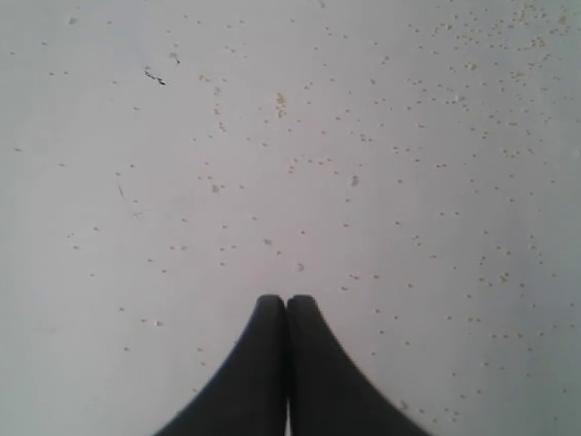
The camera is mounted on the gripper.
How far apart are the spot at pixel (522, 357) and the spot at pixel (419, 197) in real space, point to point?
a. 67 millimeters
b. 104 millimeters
b. 104 millimeters
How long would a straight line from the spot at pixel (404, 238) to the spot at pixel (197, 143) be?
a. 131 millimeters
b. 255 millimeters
a. 131 millimeters
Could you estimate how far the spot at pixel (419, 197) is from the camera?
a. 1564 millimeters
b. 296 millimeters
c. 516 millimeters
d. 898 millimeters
b. 296 millimeters
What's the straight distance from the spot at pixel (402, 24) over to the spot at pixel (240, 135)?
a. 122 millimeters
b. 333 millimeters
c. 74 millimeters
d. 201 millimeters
a. 122 millimeters
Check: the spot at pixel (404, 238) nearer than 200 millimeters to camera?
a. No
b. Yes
a. No
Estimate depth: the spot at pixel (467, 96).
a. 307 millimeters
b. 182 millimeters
a. 307 millimeters
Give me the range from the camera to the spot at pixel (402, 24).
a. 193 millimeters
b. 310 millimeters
b. 310 millimeters
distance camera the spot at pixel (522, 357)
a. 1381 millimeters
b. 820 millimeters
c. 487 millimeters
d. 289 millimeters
d. 289 millimeters
